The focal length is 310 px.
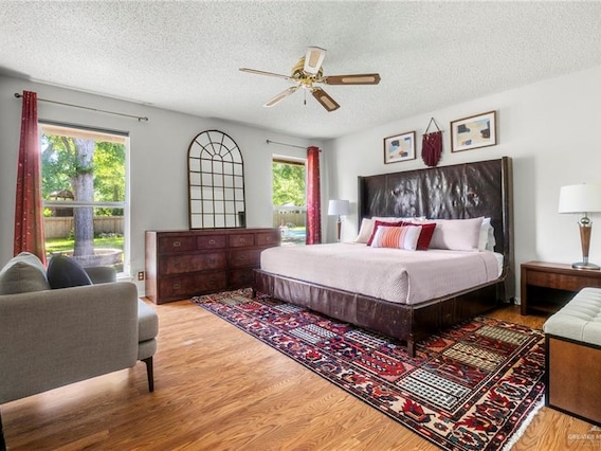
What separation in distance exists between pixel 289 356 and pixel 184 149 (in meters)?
3.25

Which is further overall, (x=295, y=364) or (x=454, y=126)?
(x=454, y=126)

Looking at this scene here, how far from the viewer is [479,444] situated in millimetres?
1406

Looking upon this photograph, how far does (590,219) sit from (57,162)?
571 centimetres

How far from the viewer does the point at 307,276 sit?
10.2 ft

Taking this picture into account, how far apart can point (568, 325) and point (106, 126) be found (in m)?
4.57

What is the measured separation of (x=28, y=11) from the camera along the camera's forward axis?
6.81ft

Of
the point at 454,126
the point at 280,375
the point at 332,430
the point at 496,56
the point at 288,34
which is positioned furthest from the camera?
the point at 454,126

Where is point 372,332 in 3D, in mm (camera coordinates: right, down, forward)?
(625, 932, 2702)

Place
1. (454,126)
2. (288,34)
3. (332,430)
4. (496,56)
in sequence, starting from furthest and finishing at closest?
(454,126) → (496,56) → (288,34) → (332,430)

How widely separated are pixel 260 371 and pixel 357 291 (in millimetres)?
1032

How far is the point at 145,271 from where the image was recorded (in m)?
3.96

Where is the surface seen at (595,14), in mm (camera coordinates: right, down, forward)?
(2113, -1517, 2294)

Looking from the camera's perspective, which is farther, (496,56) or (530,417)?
(496,56)

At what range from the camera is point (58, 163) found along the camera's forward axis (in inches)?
135

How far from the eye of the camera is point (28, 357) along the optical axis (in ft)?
4.63

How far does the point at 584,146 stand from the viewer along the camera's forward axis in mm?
3197

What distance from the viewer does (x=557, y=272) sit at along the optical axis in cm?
299

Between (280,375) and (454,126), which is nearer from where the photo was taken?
(280,375)

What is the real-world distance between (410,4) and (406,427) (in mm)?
2559

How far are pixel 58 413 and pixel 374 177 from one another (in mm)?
4513

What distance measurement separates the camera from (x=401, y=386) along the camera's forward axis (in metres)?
1.86

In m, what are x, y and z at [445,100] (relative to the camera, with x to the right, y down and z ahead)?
(1.81, -1.57, 3.92)
